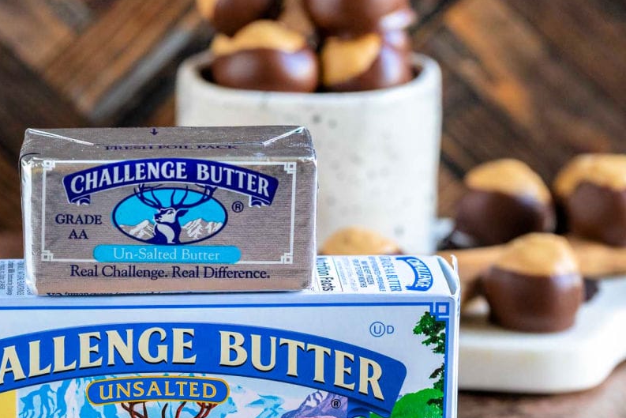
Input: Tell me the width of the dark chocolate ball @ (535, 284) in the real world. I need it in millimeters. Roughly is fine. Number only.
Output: 32
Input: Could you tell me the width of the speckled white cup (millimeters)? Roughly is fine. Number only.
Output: 100
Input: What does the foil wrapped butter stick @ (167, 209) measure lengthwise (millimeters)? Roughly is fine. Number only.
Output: 77
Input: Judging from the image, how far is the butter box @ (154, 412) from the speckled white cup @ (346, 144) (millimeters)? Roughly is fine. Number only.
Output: 167
